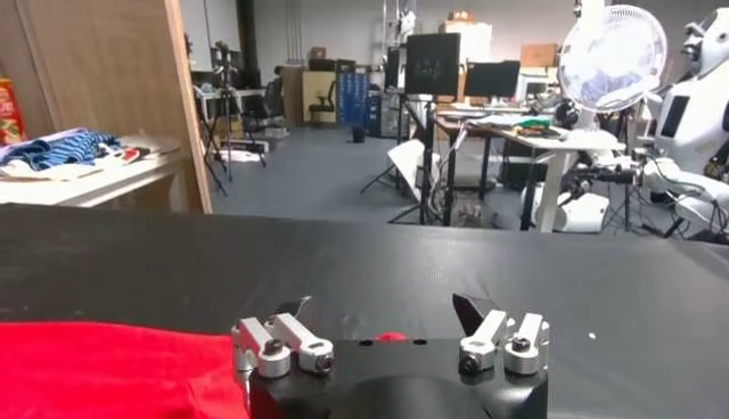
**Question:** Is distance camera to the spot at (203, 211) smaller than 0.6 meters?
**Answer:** nope

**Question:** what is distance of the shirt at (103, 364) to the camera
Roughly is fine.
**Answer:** 29 centimeters

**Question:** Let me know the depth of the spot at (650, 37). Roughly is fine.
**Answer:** 125 centimeters

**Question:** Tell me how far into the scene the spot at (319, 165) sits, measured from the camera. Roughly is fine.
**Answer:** 444 centimeters

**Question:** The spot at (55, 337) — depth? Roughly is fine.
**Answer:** 32 centimeters

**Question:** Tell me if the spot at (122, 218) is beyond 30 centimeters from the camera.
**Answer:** yep

